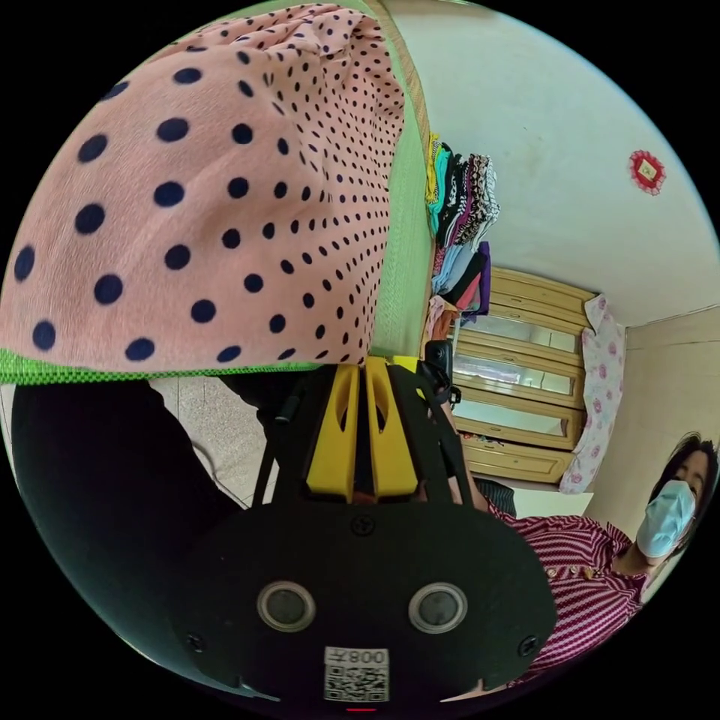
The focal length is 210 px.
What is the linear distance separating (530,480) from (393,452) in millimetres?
2353

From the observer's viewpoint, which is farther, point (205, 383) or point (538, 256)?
point (538, 256)

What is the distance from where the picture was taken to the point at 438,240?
2.891 feet

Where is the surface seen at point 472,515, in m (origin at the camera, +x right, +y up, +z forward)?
(0.032, -0.043, 0.046)

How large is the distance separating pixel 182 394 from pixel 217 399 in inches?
5.59

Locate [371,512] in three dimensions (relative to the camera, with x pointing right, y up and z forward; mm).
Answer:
(2, -40, 50)

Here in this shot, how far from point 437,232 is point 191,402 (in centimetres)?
119.1

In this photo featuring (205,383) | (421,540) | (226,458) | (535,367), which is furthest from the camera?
(535,367)

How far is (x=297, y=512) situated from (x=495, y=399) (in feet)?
6.566

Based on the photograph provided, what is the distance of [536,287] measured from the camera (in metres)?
1.459

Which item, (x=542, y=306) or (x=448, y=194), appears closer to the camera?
(x=448, y=194)

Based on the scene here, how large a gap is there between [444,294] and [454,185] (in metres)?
0.794

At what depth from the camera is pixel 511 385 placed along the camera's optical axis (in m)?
1.586

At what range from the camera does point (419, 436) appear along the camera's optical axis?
0.076 metres

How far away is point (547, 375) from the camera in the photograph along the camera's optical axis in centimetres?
147.8

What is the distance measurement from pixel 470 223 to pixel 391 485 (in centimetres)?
94.5

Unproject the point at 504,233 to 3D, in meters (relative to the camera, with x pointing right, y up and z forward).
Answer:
(1.032, 0.965, 1.148)

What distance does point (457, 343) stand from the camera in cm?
175.0

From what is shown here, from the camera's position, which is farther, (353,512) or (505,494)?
(505,494)

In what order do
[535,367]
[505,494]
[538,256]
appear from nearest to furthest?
[505,494], [538,256], [535,367]

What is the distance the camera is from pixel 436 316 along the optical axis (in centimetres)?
139.1

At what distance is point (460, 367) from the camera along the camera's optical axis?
5.827 ft

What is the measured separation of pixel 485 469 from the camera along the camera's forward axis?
1.611m
